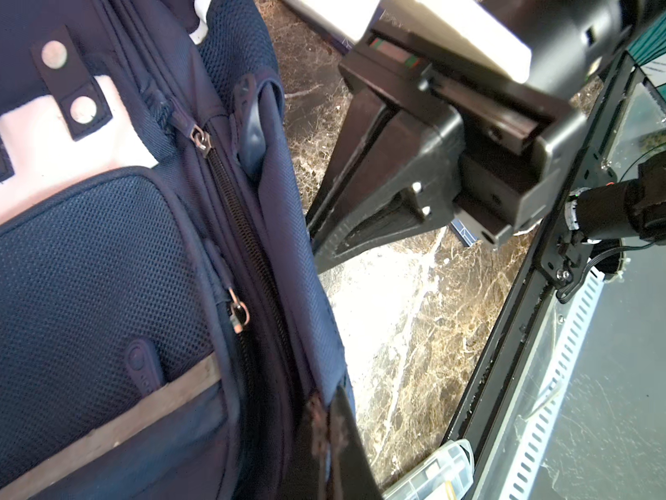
Taking point (137, 277) as the reference, how far behind it is point (556, 343) in depth, in cm?
~23.7 cm

Can you see whether point (554, 257) or point (454, 381) is farther from the camera?
Point (554, 257)

Less than 10 cm between the lens and point (174, 138)? True or false?
False

How far off is point (47, 244) from whoever took this picture, in cm?
~12.7 cm

Is distance camera to point (45, 65) smaller than 30 cm? True or false?
True

